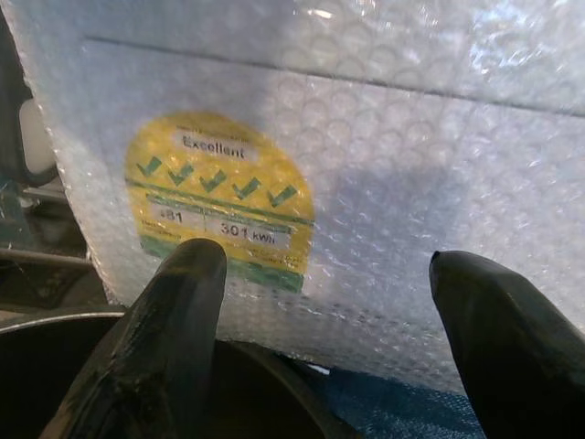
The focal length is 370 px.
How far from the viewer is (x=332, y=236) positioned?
16.1 cm

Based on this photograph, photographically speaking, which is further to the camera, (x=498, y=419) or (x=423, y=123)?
(x=423, y=123)

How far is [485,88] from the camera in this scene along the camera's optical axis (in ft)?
0.380

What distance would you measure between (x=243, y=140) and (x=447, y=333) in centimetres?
9.6

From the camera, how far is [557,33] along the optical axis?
106 mm

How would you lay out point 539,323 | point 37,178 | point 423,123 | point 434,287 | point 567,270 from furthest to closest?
point 37,178
point 567,270
point 423,123
point 434,287
point 539,323

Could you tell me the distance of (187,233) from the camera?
0.587 feet

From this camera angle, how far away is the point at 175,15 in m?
0.118

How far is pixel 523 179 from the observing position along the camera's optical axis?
0.435ft

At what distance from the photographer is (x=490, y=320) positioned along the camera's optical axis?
72 mm

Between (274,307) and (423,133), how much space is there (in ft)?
0.399

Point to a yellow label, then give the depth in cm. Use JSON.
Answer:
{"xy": [219, 202], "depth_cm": 16.2}

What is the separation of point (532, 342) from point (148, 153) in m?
0.145

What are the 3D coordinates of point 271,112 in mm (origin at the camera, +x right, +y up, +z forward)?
(-9, 38, 132)

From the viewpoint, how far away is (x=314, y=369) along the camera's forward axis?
239 millimetres

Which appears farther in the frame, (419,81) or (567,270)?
(567,270)

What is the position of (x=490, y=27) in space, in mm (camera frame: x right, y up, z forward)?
(56, 55, 107)
